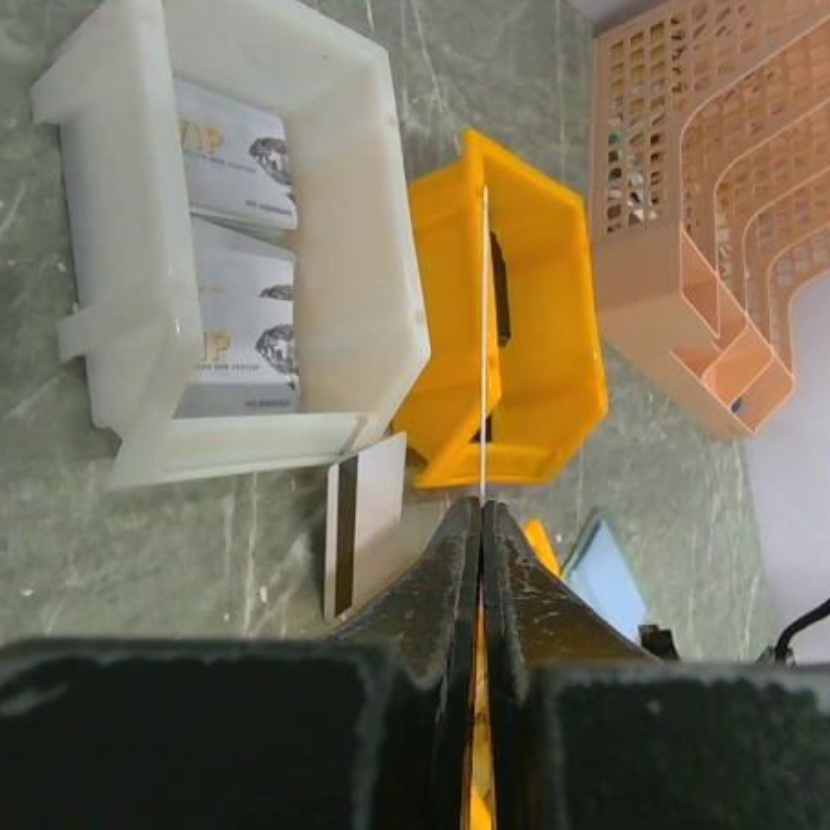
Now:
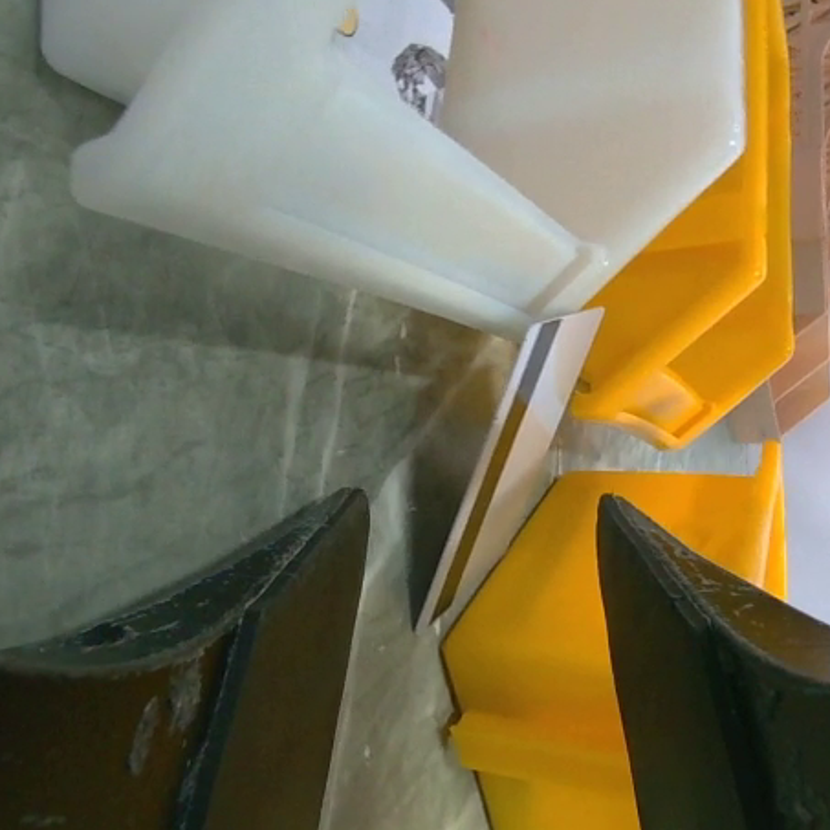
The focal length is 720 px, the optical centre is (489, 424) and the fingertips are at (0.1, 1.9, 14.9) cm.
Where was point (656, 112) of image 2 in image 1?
[384, 341]
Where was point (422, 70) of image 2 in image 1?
[275, 338]
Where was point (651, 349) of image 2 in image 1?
[449, 443]
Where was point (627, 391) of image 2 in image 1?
[442, 468]
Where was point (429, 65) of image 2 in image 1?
[280, 333]
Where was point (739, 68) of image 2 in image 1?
[415, 311]
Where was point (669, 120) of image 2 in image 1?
[389, 345]
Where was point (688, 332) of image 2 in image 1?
[468, 431]
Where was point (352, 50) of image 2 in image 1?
[227, 354]
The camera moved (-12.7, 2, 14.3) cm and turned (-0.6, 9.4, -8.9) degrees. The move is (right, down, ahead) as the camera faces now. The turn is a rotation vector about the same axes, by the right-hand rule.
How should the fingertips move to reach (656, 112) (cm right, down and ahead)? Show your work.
Same point in image 1: (384, 341)
Lens distortion: small
Without the rotation = (384, 341) rotated by (0.6, -9.4, 8.9) degrees = (275, 305)
Shift in x = 275 − 656 = -381 px
Pixels from centre = 275 − 489 = -214 px
Depth = (focal length × move right − pixels from centre × move ahead) ÷ shift = (720 × (-12.7) − (-214) × 14.3) ÷ (-381) = (-9144 − (-3060.2)) ÷ (-381) = -6083.8 ÷ (-381) = 16.0 cm
Right of the camera = (x − centre x) × depth ÷ focal length = (656 − 489) × 16.0 ÷ 720 = 3.7 cm
Down from the camera = (y − centre y) × depth ÷ focal length = (112 − 424) × 16.0 ÷ 720 = -6.9 cm
Offset = (right, down, depth) − fingertips = (3.7, -6.9, 16.0) − (0.1, 1.9, 14.9) = (3.6, -8.8, 1.1) cm
Would closing now pinch that exact spot? no
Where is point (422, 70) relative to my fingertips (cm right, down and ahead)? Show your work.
Same point in image 1: (275, 338)
Lens distortion: small
Without the rotation = (275, 338) rotated by (0.6, -9.4, 8.9) degrees = (157, 281)
Shift in x = 157 − 422 = -265 px
Pixels from centre = 157 − 489 = -332 px
Depth = (focal length × move right − pixels from centre × move ahead) ÷ shift = (720 × (-12.7) − (-332) × 14.3) ÷ (-265) = (-9144 − (-4747.6)) ÷ (-265) = -4396.4 ÷ (-265) = 16.6 cm
Right of the camera = (x − centre x) × depth ÷ focal length = (422 − 489) × 16.6 ÷ 720 = -1.5 cm
Down from the camera = (y − centre y) × depth ÷ focal length = (70 − 424) × 16.6 ÷ 720 = -8.2 cm
Offset = (right, down, depth) − fingertips = (-1.5, -8.2, 16.6) − (0.1, 1.9, 14.9) = (-1.6, -10.1, 1.7) cm
Would closing now pinch that exact spot? no
